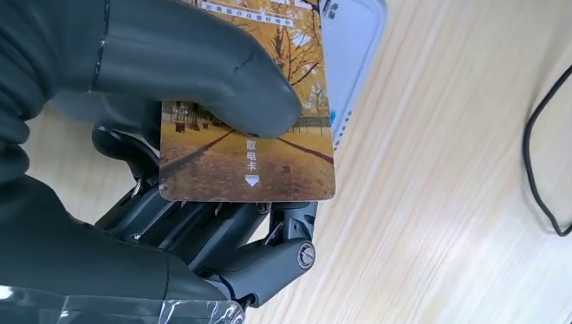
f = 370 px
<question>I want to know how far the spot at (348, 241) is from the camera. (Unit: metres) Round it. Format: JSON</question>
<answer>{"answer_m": 0.24}</answer>
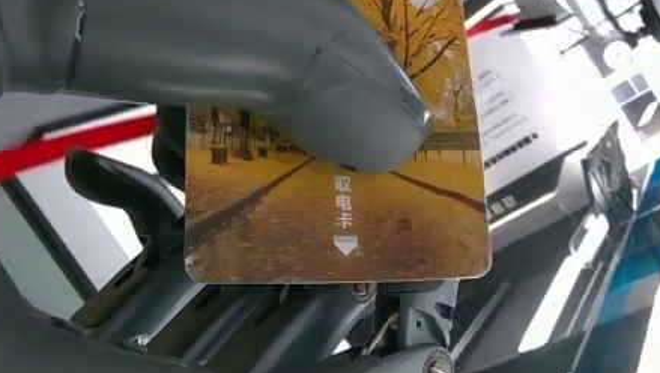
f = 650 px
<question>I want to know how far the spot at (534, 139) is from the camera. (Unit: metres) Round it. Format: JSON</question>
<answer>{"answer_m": 6.18}</answer>
